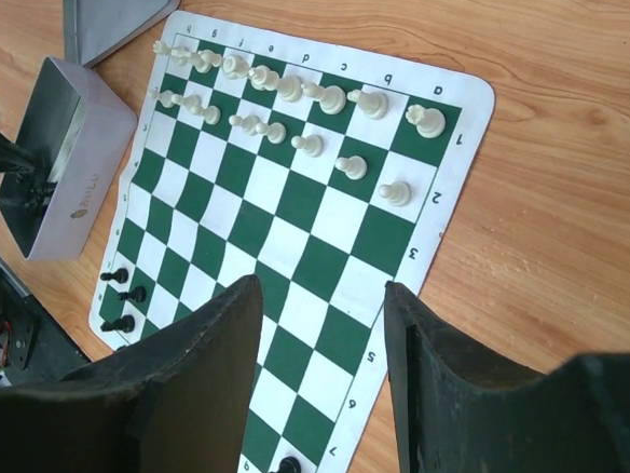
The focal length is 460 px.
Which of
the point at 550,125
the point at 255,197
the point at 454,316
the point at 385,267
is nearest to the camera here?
the point at 550,125

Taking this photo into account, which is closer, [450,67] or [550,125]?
[550,125]

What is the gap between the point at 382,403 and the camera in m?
0.298

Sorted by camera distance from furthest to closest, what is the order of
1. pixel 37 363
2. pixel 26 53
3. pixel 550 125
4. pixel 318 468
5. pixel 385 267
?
pixel 26 53
pixel 37 363
pixel 318 468
pixel 385 267
pixel 550 125

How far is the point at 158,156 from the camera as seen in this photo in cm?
44.7

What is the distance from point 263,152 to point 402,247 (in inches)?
5.56

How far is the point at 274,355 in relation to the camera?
0.353m

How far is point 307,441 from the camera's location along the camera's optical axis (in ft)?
1.086

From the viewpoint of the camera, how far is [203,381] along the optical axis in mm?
92

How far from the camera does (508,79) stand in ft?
0.839

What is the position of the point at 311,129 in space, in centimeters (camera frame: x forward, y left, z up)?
(33.8, 0.2, 7.8)

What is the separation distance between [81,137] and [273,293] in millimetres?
247

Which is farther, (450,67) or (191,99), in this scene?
(191,99)

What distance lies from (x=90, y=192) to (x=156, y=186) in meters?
0.092

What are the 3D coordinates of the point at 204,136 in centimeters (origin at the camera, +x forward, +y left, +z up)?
(40.8, 9.6, 8.7)

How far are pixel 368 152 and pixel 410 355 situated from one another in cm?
22.9

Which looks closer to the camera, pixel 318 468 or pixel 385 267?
pixel 385 267

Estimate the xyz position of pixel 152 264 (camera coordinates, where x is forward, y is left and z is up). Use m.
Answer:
(0.446, 0.153, -0.026)

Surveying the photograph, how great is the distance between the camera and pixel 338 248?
0.320 meters

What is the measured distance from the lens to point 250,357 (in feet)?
0.450

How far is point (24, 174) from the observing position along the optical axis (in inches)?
21.48

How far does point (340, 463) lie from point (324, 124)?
0.236 metres

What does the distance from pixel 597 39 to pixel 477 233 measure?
11.8 centimetres
